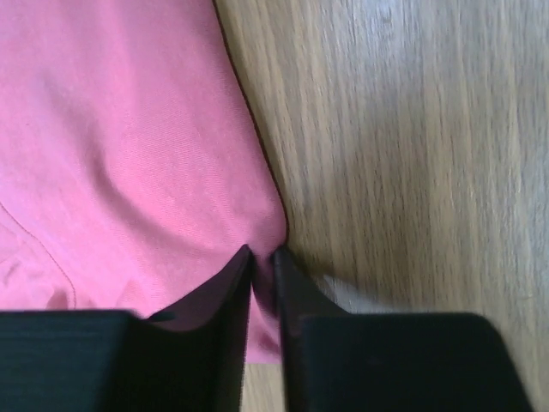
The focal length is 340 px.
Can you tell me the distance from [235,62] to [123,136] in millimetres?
63

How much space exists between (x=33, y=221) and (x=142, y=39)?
131mm

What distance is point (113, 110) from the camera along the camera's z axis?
0.157m

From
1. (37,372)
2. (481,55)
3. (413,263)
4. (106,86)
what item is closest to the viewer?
(37,372)

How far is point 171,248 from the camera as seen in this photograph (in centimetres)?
15.9

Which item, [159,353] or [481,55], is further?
[481,55]

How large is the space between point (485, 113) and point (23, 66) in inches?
8.56

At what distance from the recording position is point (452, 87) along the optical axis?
105 mm

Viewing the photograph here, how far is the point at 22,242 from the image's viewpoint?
206 millimetres

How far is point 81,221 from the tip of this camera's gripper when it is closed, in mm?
106

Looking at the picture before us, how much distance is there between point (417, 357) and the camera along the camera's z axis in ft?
0.102

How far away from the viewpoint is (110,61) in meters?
0.151

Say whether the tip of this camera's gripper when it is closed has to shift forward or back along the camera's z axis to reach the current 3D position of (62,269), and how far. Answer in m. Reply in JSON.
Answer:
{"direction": "forward", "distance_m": 0.050}

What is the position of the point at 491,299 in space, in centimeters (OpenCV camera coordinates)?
(7.5, 3.1, 11.7)

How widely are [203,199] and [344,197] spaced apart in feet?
0.196

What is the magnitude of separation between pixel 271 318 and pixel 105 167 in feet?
0.359

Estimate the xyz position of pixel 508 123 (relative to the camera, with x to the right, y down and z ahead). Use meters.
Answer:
(0.070, -0.026, 0.101)

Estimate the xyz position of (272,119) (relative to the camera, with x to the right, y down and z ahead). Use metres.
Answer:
(-0.002, -0.037, 0.139)

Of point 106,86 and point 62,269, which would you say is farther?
point 62,269

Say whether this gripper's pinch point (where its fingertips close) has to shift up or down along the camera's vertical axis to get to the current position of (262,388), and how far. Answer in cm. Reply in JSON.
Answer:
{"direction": "down", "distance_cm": 8.0}

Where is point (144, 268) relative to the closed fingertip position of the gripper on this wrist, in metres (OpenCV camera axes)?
(-0.059, 0.010, 0.016)

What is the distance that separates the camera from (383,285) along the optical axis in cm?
13.5

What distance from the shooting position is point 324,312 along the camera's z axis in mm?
79

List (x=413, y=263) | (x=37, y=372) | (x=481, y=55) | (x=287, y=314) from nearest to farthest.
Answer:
(x=37, y=372) < (x=287, y=314) < (x=481, y=55) < (x=413, y=263)

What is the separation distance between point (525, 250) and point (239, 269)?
9.4 cm

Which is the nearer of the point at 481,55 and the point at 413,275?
the point at 481,55

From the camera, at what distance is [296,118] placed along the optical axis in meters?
0.133
